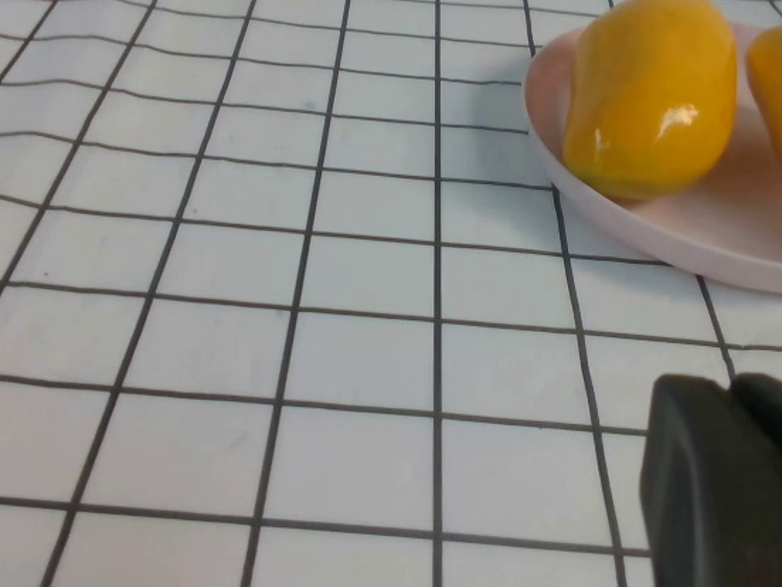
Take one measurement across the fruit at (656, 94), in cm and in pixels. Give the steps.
True span ≈ 6.0 cm
Endpoints: (572, 84), (734, 105)
Apparent span = sqrt((734 - 572)^2 + (105 - 84)^2) = 163 px
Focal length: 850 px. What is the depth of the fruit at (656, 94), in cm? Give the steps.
Distance from the camera = focal length * true span / apparent span = 850 * 6.0 / 163 = 31.3 cm
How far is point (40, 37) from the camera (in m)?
0.415
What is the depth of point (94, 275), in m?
0.300
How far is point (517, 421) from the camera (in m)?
0.265
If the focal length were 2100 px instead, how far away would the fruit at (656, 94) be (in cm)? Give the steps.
Distance from the camera = focal length * true span / apparent span = 2100 * 6.0 / 163 = 77.3 cm
